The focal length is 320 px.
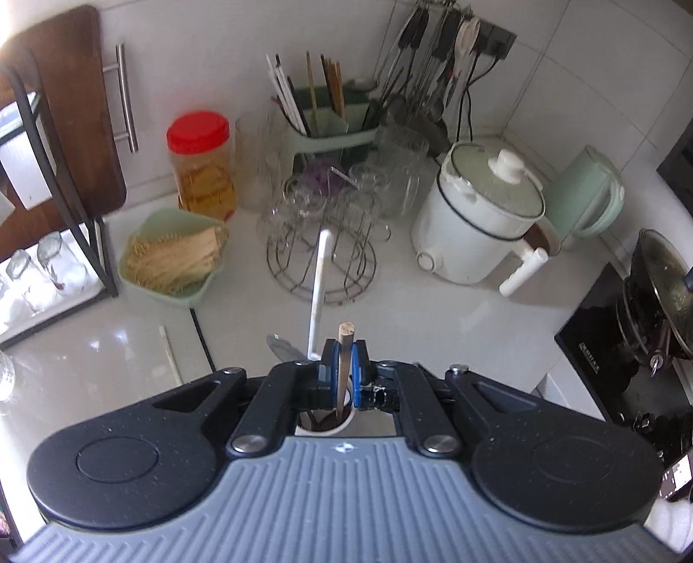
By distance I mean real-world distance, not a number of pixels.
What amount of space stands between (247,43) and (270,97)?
0.362 ft

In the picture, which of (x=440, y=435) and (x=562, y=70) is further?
(x=562, y=70)

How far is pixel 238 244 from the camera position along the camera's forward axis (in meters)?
0.488

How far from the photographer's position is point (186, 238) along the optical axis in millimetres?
374

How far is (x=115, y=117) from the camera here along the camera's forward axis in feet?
1.013

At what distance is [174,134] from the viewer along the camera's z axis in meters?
0.365

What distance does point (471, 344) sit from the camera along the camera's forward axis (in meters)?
0.473

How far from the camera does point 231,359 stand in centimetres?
38.4

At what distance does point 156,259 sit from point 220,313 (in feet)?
0.375

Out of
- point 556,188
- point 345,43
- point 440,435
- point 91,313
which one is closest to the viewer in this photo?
point 440,435

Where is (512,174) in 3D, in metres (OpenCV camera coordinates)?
(0.240, -0.141, 0.407)

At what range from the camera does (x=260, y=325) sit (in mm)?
421

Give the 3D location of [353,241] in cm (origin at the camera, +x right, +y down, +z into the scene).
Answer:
(1.3, -5.1, 53.3)

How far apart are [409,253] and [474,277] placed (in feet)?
0.394

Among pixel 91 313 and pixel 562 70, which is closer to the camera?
pixel 91 313

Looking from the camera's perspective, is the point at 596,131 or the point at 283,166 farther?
the point at 596,131

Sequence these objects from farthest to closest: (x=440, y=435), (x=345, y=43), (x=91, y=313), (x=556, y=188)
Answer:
(x=556, y=188) → (x=345, y=43) → (x=91, y=313) → (x=440, y=435)

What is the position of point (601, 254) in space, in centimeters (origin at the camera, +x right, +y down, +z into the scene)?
(76.0, -5.2, 73.9)

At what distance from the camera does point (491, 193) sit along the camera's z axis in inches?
15.57

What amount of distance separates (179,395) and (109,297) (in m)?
0.431

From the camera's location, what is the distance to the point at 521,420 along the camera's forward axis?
0.061 m

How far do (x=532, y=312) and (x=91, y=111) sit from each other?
30.50 inches

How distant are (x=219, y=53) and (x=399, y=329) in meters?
0.484
